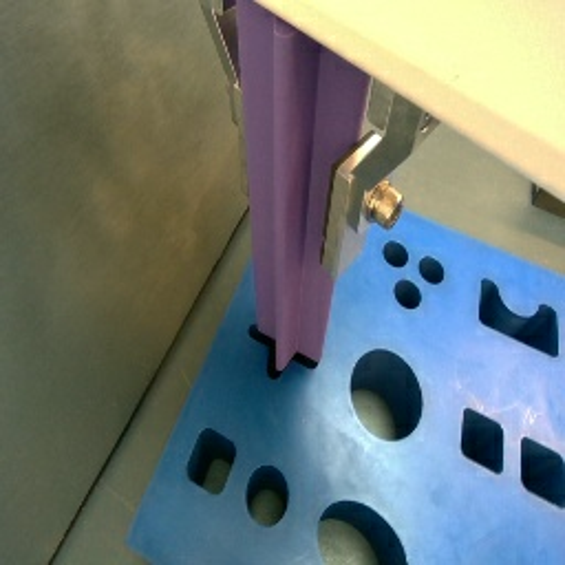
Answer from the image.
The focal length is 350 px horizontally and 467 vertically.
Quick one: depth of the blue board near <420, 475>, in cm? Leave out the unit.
19.0

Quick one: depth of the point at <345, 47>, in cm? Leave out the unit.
7.0

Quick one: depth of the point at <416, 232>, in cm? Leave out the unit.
26.5

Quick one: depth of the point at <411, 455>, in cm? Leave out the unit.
19.5

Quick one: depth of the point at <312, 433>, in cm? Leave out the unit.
19.9

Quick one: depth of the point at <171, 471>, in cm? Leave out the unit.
18.8

